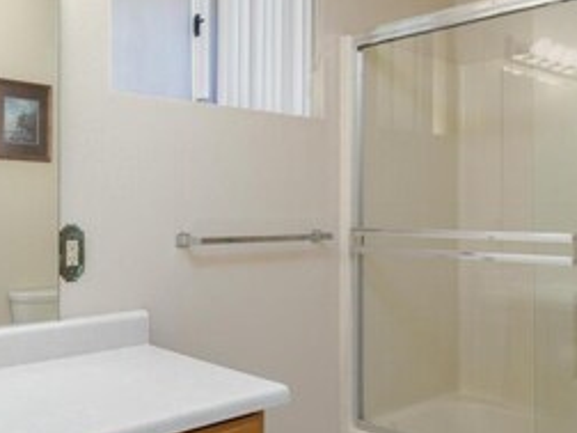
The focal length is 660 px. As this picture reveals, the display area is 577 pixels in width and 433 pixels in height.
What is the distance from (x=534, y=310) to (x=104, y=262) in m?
1.58

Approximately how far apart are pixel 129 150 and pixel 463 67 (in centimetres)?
142

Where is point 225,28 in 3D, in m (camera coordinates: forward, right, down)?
(2.16, -0.22, -0.62)

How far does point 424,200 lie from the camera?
2756 mm

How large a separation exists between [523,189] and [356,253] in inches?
25.7

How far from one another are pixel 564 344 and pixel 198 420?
161 centimetres

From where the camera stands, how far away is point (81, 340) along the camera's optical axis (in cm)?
166

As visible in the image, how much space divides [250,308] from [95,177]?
0.71 meters

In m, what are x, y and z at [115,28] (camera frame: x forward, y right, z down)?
(1.90, -0.52, -0.56)

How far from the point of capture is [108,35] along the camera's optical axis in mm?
1778

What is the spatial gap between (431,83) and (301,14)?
625mm

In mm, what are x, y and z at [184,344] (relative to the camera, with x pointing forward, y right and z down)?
(1975, -324, 388)

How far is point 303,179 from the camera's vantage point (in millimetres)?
2374

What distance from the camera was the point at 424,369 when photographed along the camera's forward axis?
108 inches

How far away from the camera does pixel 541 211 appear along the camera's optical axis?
7.98 ft

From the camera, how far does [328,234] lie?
7.92 ft

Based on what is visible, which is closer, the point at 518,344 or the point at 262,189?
the point at 262,189

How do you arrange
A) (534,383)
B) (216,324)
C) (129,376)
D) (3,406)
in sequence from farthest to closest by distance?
(534,383)
(216,324)
(129,376)
(3,406)

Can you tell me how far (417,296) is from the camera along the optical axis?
267 cm

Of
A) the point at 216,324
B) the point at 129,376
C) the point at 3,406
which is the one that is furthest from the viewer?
the point at 216,324

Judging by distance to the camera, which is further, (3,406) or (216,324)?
(216,324)

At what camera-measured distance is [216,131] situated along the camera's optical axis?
2.08 m
